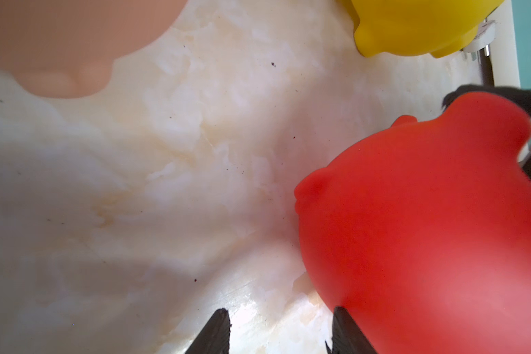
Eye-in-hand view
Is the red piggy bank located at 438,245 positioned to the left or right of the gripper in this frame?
Right.
